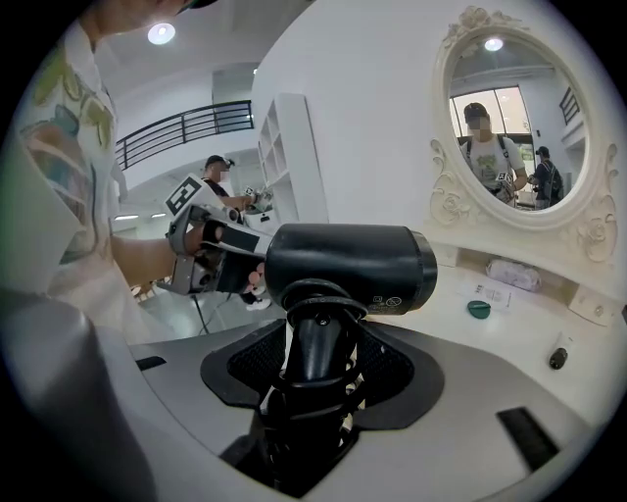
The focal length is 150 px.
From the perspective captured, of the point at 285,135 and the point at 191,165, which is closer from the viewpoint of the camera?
the point at 285,135

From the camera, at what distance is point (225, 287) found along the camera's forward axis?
196 mm

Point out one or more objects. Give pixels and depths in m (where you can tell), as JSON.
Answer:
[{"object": "barrel", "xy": [349, 265], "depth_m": 0.100}, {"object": "oval mirror", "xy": [515, 118]}]

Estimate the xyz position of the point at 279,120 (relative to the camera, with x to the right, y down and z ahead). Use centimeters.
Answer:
(-30.2, -103.0, 93.2)

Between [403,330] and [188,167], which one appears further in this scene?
[188,167]

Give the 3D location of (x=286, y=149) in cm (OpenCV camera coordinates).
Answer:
(-24.7, -79.4, 102.6)

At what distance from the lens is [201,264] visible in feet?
0.562

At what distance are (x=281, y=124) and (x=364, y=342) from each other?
4.602ft

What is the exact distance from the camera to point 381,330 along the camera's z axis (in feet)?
0.268

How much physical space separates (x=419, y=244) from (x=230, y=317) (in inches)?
84.13

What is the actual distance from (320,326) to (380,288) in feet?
0.161

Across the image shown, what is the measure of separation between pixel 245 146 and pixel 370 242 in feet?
12.926

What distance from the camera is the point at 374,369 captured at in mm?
75

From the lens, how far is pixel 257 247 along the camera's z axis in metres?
0.166

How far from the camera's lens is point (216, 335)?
0.067m

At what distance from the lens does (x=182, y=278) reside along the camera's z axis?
150 millimetres

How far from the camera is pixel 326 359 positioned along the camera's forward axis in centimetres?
8.3
